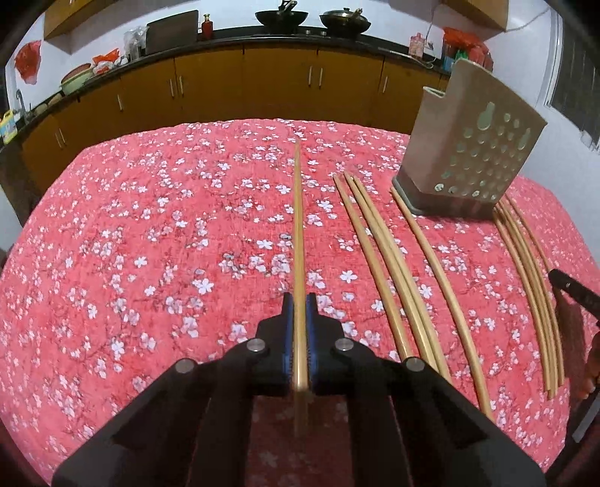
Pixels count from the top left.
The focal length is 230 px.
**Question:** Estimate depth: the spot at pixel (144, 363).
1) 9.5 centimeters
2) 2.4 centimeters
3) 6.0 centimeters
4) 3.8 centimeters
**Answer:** 1)

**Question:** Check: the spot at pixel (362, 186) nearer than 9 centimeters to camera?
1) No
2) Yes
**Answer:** 1)

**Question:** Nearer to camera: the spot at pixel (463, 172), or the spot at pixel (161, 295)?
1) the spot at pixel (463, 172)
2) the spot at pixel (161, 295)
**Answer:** 2)

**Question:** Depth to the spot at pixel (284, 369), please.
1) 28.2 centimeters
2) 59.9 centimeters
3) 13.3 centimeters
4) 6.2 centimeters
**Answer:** 4)

